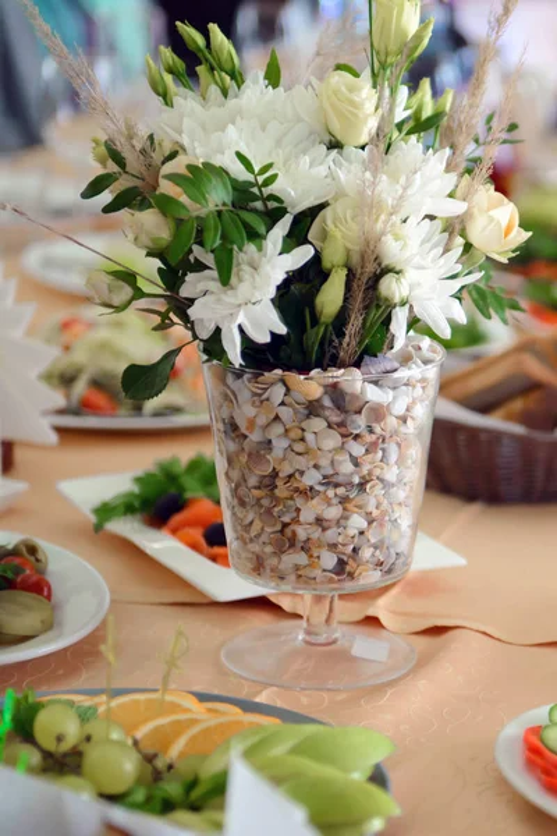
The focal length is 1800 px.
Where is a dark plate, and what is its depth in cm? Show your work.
Pixel: (238, 702)
Edges: (41, 691), (383, 767)
Size in pixels = sqrt((383 - 41)**2 + (767 - 691)**2) = 350 px
Real size ~ 19.7 cm
Depth = focal length * real size / size in pixels = 1800 * 19.7 / 350 = 101.3 cm
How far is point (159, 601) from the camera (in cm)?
126.0
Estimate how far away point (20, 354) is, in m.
1.44
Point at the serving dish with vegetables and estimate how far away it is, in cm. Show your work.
Pixel: (106, 368)
Edges: (42, 337), (206, 407)
Size in pixels = sqrt((206 - 42)**2 + (407 - 337)**2) = 178 px
Real size ~ 16.7 cm
Depth = focal length * real size / size in pixels = 1800 * 16.7 / 178 = 168.9 cm
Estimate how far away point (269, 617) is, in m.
1.24
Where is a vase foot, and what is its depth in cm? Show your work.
Pixel: (319, 661)
Edges: (222, 656), (415, 659)
Size in pixels = sqrt((415 - 222)**2 + (659 - 656)**2) = 193 px
Real size ~ 12.6 cm
Depth = focal length * real size / size in pixels = 1800 * 12.6 / 193 = 117.5 cm
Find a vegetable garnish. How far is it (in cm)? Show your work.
Pixel: (160, 486)
Edges: (93, 514), (215, 468)
Size in pixels = sqrt((215 - 93)**2 + (514 - 468)**2) = 130 px
Real size ~ 10.0 cm
Depth = focal length * real size / size in pixels = 1800 * 10.0 / 130 = 138.5 cm
